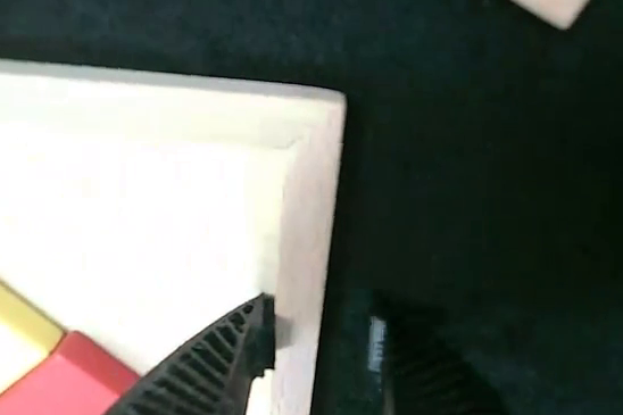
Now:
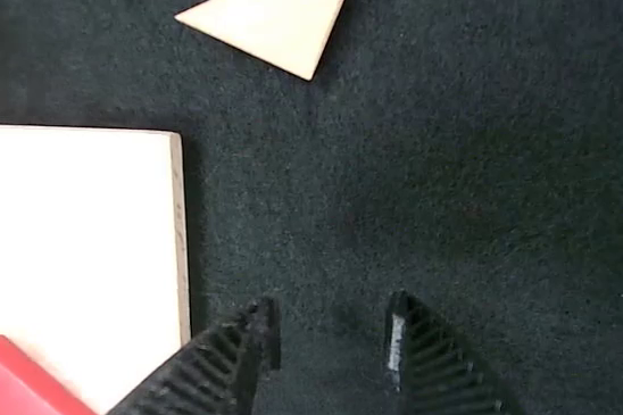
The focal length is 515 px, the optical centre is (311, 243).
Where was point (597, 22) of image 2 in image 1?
out of view
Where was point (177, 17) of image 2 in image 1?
out of view
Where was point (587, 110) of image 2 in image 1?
out of view
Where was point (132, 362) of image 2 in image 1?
hidden
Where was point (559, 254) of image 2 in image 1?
out of view
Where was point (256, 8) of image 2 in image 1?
out of view
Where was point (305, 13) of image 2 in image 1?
out of view
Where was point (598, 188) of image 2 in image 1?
out of view
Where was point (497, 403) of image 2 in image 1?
on the gripper
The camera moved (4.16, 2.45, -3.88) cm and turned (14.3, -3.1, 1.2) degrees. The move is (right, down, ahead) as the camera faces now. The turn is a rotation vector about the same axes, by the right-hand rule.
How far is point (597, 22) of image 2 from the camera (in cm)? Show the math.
In image 1: out of view, so can't triangulate
Estimated depth ≈ 12.5 cm
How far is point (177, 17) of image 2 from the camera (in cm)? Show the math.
In image 1: out of view, so can't triangulate
Estimated depth ≈ 12.6 cm
